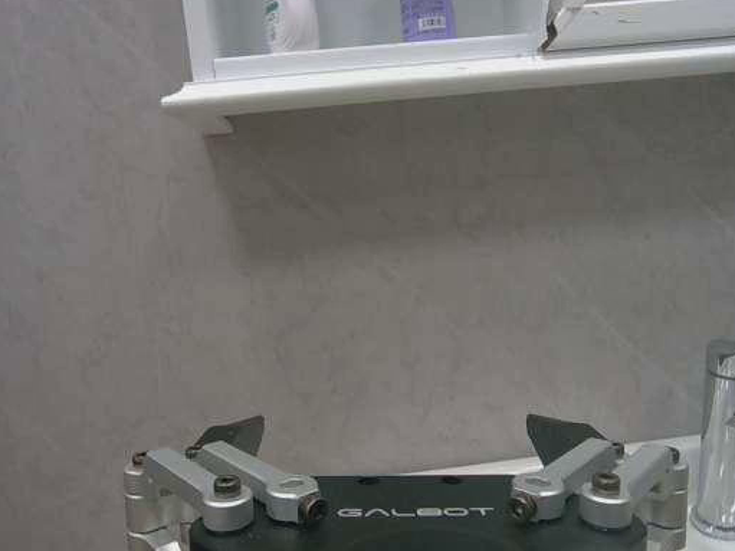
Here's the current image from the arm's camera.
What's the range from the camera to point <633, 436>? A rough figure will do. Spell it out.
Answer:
Sixty centimetres.
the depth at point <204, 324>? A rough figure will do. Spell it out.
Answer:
Fifty-seven centimetres.
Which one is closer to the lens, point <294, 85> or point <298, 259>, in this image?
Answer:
Point <294, 85>.
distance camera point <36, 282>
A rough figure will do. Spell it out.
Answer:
Fifty-six centimetres.
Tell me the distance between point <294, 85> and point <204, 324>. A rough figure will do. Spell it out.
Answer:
Twenty-six centimetres.
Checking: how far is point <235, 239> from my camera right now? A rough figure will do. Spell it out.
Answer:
Fifty-six centimetres.
